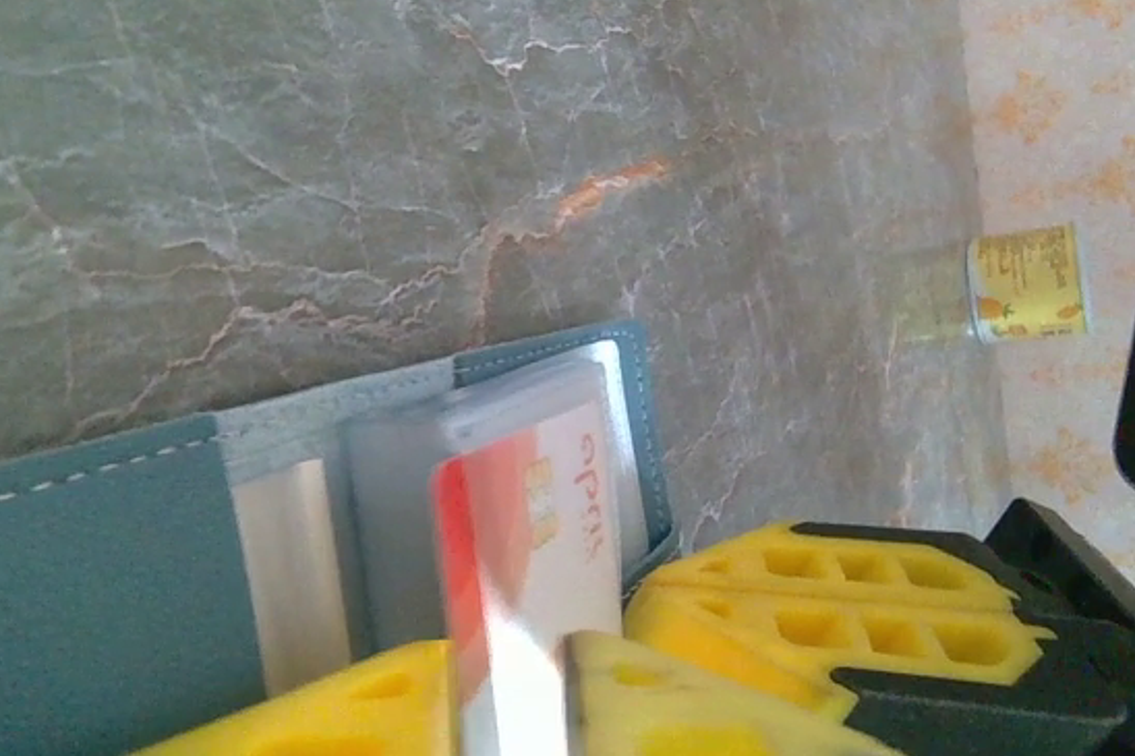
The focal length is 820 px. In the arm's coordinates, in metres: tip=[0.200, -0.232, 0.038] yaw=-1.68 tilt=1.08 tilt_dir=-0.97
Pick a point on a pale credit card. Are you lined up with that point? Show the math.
Pale credit card: at (543, 500)
Going straight down, the gripper lands at: (380, 659)
Error right in the image ≈ 0.017 m
Error up in the image ≈ 0.021 m
Image right, in the arm's axes = (cos(yaw), sin(yaw)) = (cos(-1.68), sin(-1.68)) = (-0.109, -0.994)
Image up, in the arm's axes = (-sin(yaw), cos(yaw)) = (0.994, -0.109)
Move = error right × image right + error up × image up = 0.017 × (-0.109, -0.994) + 0.021 × (0.994, -0.109) = (0.019, -0.019) m
Target = tip + move = (0.200, -0.232) + (0.019, -0.019) = (0.219, -0.251) m
Distance to move = √(0.019² + (-0.019)²) = 0.027 m
Lined up (within 0.02 m)? 0.027 ≥ 0.02, so no
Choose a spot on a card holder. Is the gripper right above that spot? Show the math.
Card holder: at (44, 562)
Going straight down, the gripper lands at: (380, 659)
Error right in the image ≈ -0.044 m
Error up in the image ≈ 0.015 m
Image right, in the arm's axes = (cos(yaw), sin(yaw)) = (cos(-1.68), sin(-1.68)) = (-0.109, -0.994)
Image up, in the arm's axes = (-sin(yaw), cos(yaw)) = (0.994, -0.109)
Move = error right × image right + error up × image up = -0.044 × (-0.109, -0.994) + 0.015 × (0.994, -0.109) = (0.020, 0.042) m
Target = tip + move = (0.200, -0.232) + (0.020, 0.042) = (0.220, -0.190) m
Distance to move = √(0.020² + 0.042²) = 0.047 m
Lined up (within 0.02 m)? 0.047 ≥ 0.02, so no
